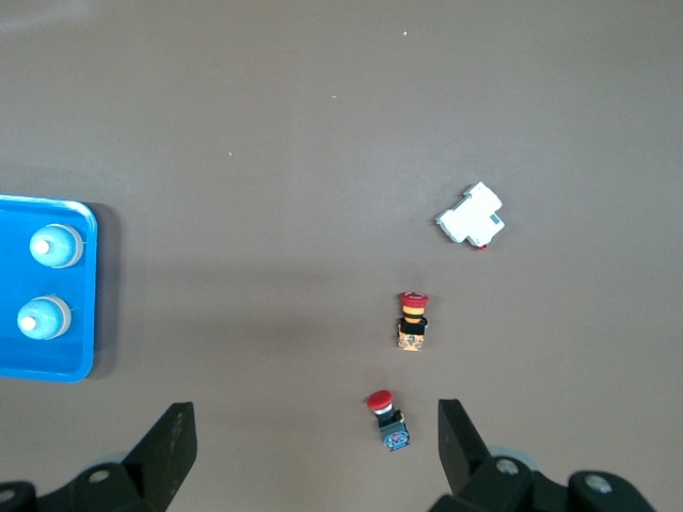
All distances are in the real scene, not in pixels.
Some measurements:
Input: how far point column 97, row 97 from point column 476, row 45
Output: 53.6 cm
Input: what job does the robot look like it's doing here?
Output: It seems to be picking up small toy-like items and sorting them into a blue tray.
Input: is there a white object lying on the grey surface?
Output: Yes, there is
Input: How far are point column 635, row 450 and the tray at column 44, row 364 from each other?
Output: 89.2 cm
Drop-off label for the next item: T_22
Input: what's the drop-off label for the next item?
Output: T_22
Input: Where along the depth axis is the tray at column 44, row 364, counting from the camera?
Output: 62.1 cm
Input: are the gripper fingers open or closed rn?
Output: Open
